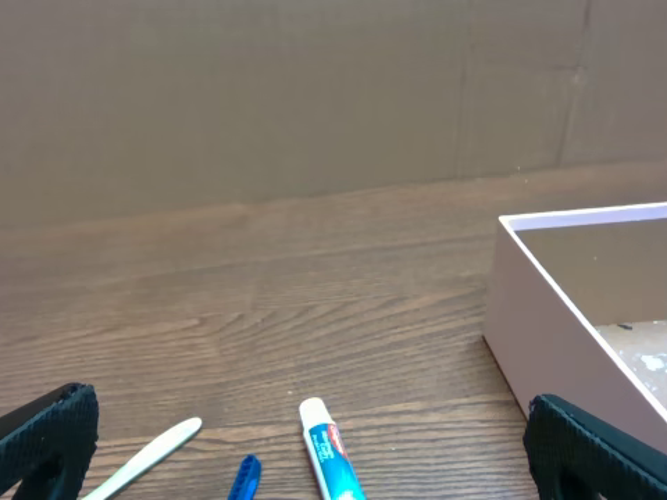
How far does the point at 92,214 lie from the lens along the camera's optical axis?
1.933ft

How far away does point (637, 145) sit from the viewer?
63.6cm

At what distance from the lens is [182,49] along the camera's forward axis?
0.50 meters

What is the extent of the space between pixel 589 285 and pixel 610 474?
0.982 feet

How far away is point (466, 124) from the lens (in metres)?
0.59

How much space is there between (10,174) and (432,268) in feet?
1.74

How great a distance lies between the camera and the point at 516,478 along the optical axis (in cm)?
25.4

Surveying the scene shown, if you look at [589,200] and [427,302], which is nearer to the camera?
[427,302]

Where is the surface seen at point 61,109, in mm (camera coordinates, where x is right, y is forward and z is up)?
(-324, 518, 168)

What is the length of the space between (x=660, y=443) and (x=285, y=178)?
49.5 cm

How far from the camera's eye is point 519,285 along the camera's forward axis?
0.912 ft

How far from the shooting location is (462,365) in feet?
1.08

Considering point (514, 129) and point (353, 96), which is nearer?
point (353, 96)

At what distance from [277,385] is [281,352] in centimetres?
3.5

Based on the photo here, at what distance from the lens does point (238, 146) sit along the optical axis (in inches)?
22.35

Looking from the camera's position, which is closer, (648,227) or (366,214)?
(648,227)

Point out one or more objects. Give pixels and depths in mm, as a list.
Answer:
- blue stick (246, 478): 251 mm
- toothpaste (330, 452): 250 mm
- brown cardboard wall (282, 97): 545 mm
- toothbrush handle (149, 456): 272 mm

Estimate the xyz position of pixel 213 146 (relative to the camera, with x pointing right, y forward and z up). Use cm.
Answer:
(-15.3, 56.4, 13.1)
